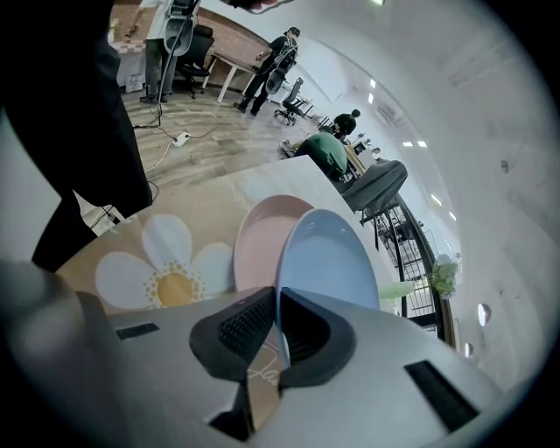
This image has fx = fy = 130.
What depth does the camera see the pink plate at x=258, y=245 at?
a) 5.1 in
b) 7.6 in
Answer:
b
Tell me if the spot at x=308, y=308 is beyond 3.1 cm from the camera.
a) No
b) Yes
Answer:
b
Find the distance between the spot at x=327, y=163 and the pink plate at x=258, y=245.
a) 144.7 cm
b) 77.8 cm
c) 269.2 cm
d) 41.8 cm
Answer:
a
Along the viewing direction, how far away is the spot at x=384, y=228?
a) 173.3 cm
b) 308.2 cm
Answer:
b
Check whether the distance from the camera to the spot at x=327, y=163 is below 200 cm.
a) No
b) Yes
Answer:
b
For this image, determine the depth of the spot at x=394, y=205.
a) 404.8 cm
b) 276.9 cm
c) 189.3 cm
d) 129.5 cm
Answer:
d
